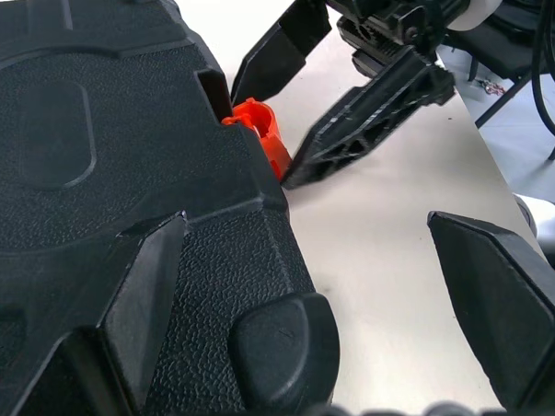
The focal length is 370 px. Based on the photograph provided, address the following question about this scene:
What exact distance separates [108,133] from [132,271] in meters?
0.082

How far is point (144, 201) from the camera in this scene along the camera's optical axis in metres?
0.115

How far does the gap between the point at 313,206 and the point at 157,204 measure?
87 mm

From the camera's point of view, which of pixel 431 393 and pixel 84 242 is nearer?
pixel 84 242

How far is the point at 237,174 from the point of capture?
0.391ft

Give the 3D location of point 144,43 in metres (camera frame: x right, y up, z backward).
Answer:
(-0.061, 0.075, -0.164)

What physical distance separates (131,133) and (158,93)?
24mm

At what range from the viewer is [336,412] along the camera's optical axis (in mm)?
50

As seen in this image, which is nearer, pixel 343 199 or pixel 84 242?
pixel 84 242

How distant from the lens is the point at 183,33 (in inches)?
6.68

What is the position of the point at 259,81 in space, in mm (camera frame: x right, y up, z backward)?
(-10, 70, -201)

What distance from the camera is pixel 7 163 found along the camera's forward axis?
0.400 feet

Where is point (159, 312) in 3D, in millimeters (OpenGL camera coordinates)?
(-27, -24, -83)

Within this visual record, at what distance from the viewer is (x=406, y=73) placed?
0.464 feet

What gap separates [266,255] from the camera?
103mm

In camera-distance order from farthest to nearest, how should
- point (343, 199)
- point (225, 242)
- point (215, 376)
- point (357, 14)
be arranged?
point (343, 199)
point (357, 14)
point (225, 242)
point (215, 376)

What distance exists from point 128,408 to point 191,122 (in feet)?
0.318

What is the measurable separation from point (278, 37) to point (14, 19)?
0.129m

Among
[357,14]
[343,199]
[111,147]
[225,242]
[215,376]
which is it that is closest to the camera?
[215,376]

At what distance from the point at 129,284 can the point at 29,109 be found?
11.2cm

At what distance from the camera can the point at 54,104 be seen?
140mm

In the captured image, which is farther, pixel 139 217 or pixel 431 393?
pixel 431 393

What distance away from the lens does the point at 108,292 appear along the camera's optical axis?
0.063 meters
